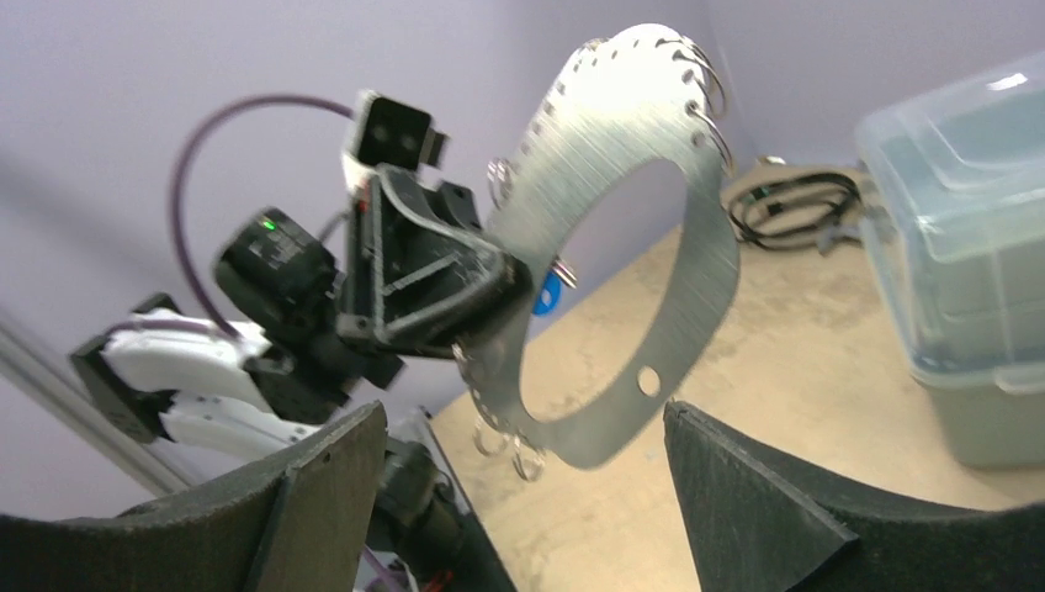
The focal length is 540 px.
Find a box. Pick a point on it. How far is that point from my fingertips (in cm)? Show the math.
Where the fingertips would meet: at (525, 398), depth: about 14.8 cm
Box: at (951, 147), depth: about 32.3 cm
Ahead = object depth - fingertip depth = 32.3 - 14.8 = 17.5 cm
Right of the fingertips: about 25.8 cm
Down from the fingertips: about -12.1 cm
Distance = sqrt(ahead^2 + right^2 + down^2) = sqrt(17.5^2 + 25.8^2 + (-12.1)^2) = 33.4 cm
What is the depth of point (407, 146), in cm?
32.1
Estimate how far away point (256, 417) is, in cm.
49.5
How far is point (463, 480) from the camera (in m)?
0.650
